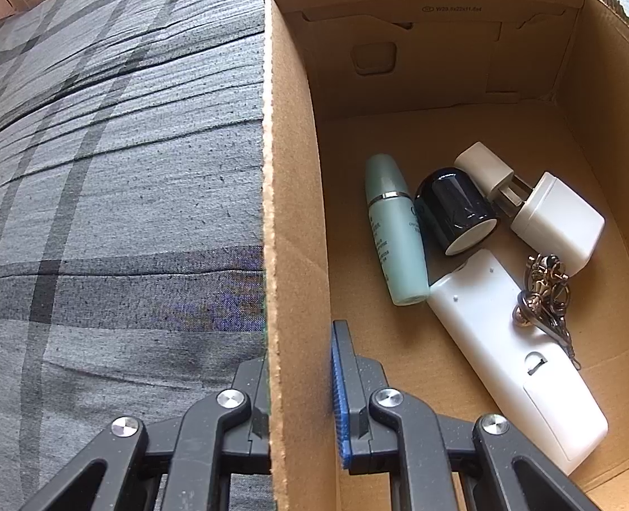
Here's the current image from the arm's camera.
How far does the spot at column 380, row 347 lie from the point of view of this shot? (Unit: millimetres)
177 millimeters
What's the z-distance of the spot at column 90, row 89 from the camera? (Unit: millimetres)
325 millimeters
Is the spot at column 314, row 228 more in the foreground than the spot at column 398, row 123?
yes
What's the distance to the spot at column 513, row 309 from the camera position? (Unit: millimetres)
155 millimeters
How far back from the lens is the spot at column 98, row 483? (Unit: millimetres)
50 millimeters
